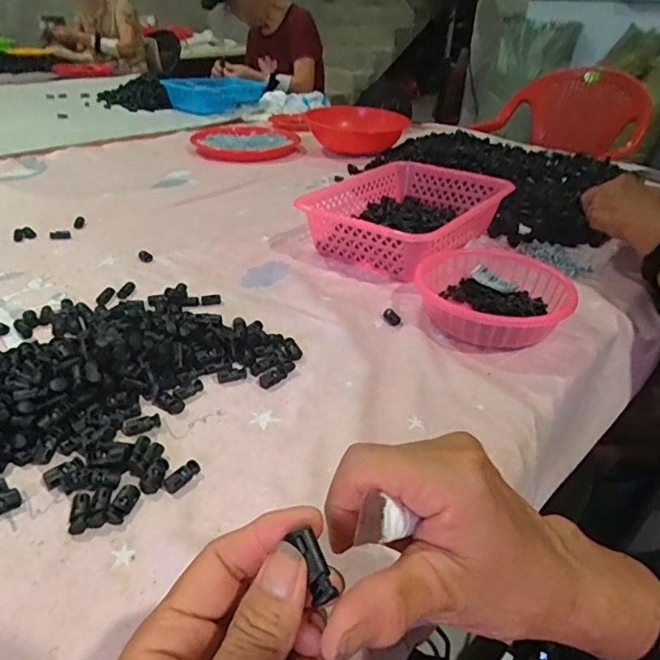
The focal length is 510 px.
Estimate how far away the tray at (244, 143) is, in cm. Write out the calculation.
Edges: (191, 143), (300, 143)
Physical size ≈ 26.2 cm
Size in pixels = 300 - 191 = 109 px
Distance = focal length * physical size / size in pixels = 510 * 26.2 / 109 = 122.6 cm
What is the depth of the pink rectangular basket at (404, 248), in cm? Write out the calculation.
Edges: (320, 253), (507, 182)
Physical size ≈ 29.9 cm
Size in pixels = sqrt((507 - 320)^2 + (253 - 182)^2) = 200 px
Distance = focal length * physical size / size in pixels = 510 * 29.9 / 200 = 76.2 cm
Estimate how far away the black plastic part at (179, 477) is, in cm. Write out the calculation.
Edges: (165, 489), (198, 463)
Physical size ≈ 3.2 cm
Size in pixels = sqrt((198 - 165)^2 + (489 - 463)^2) = 42 px
Distance = focal length * physical size / size in pixels = 510 * 3.2 / 42 = 38.9 cm
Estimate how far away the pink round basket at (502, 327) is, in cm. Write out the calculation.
Edges: (416, 267), (567, 318)
Physical size ≈ 18.3 cm
Size in pixels = sqrt((567 - 416)^2 + (318 - 267)^2) = 159 px
Distance = focal length * physical size / size in pixels = 510 * 18.3 / 159 = 58.7 cm
